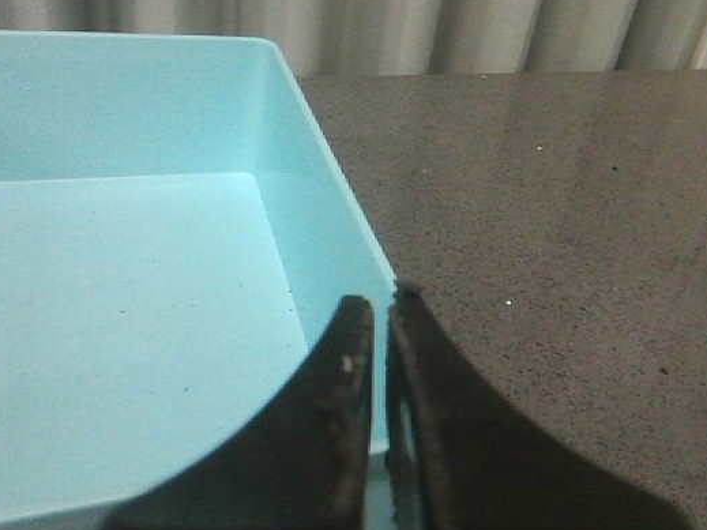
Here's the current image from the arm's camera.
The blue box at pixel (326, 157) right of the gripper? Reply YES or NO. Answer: NO
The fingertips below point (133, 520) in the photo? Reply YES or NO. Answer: NO
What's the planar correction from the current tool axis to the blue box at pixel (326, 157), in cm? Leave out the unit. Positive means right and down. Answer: [-2.2, 2.6]
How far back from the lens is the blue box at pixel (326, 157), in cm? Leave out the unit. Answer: 31.1
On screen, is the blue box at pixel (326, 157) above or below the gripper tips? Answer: above
